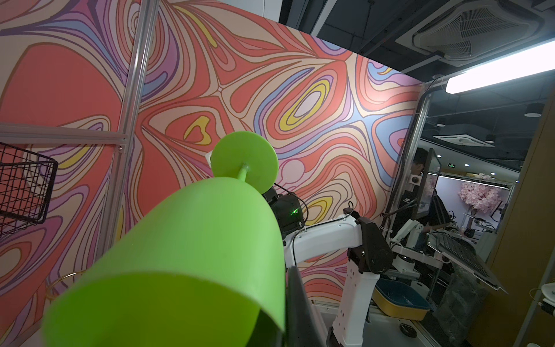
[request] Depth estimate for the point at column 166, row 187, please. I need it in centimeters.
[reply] ~69.8 cm
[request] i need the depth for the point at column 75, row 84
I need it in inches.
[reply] ~18.3 in
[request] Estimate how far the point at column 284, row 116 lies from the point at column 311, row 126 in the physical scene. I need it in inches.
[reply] ~4.3 in
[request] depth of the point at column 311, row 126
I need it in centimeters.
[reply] ~72.2 cm
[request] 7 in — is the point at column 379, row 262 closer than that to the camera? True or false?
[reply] False
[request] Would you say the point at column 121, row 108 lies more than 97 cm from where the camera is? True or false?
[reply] False
